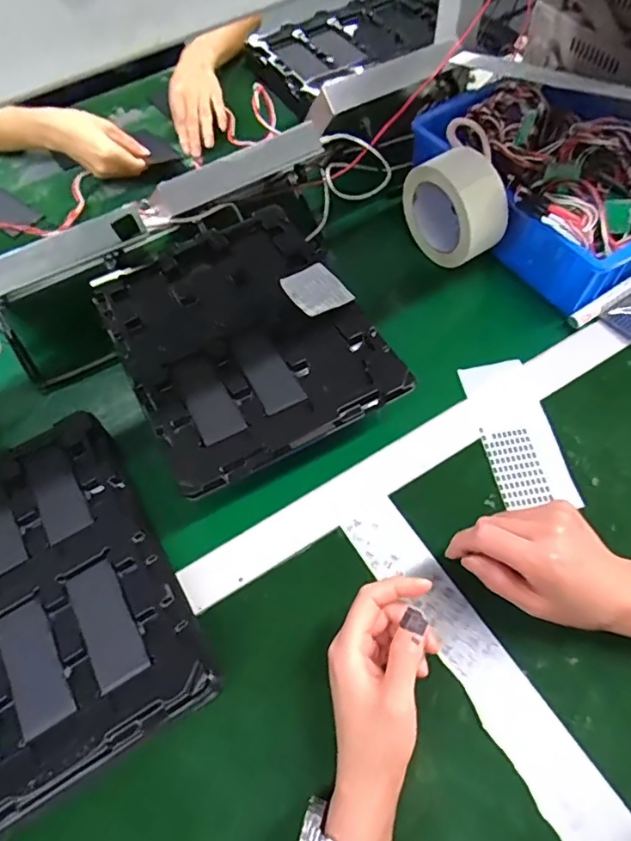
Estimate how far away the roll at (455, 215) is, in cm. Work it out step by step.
Edges: (432, 159), (481, 254)
Actual size ≈ 11.7 cm
Size in pixels = √((481 - 432)² + (254 - 159)²) = 107 px
Focal length ≈ 540 px
Distance from the camera = focal length · actual size / size in pixels = 540 · 11.7 / 107 = 59.0 cm
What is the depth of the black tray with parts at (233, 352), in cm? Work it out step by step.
Edges: (137, 399), (351, 293)
Actual size ≈ 22.5 cm
Size in pixels = √((351 - 137)² + (399 - 293)²) = 239 px
Distance from the camera = focal length · actual size / size in pixels = 540 · 22.5 / 239 = 50.8 cm
